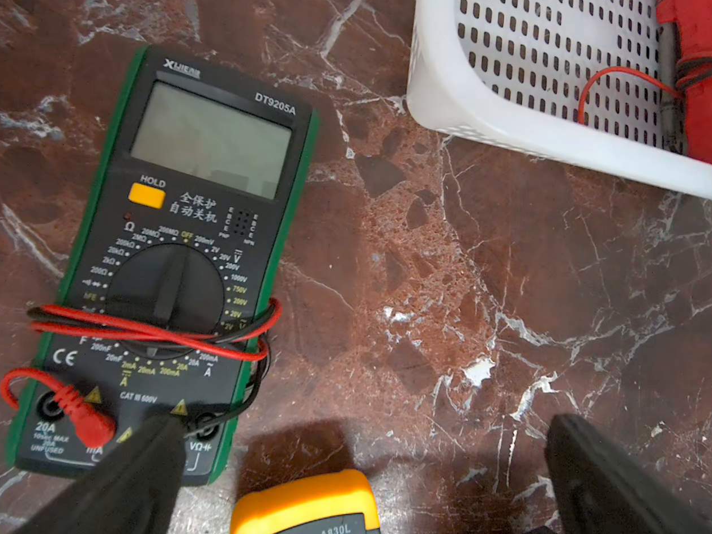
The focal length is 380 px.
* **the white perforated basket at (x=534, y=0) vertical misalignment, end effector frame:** 9.6 centimetres up.
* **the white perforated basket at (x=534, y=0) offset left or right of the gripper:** 11.8 centimetres to the right.
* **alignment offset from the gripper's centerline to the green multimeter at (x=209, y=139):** 7.0 centimetres to the left / 4.0 centimetres up.
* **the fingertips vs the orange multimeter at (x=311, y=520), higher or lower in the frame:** Higher.
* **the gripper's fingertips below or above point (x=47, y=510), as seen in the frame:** Above.
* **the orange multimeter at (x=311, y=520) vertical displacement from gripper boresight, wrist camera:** 10.4 centimetres down.
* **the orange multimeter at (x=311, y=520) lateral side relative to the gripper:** Left.
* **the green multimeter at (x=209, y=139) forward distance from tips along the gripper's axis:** 10.9 centimetres.
